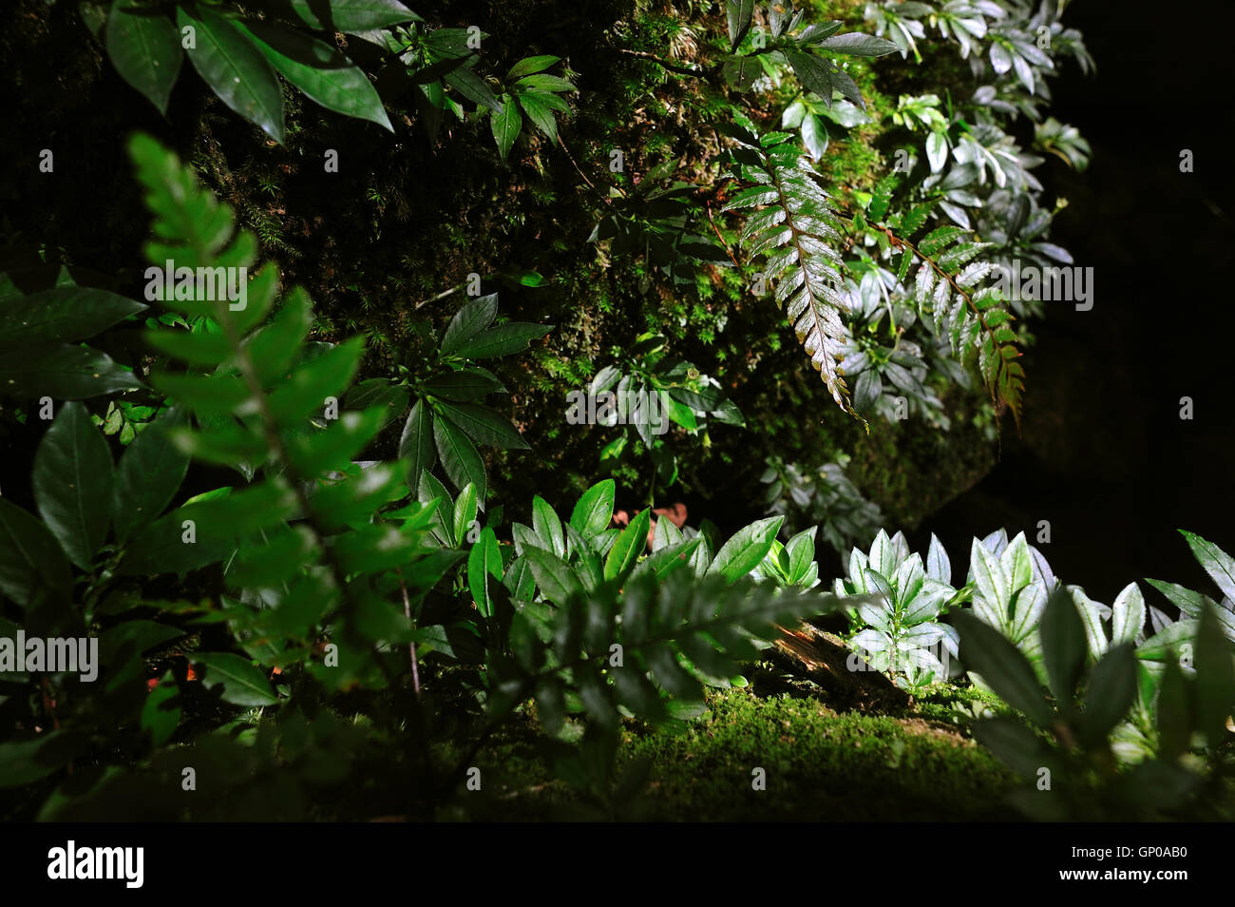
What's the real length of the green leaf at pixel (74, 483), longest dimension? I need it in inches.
3.9 inches

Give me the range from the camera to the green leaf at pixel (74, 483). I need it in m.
0.480 meters

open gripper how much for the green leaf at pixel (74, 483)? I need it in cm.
4.6 centimeters

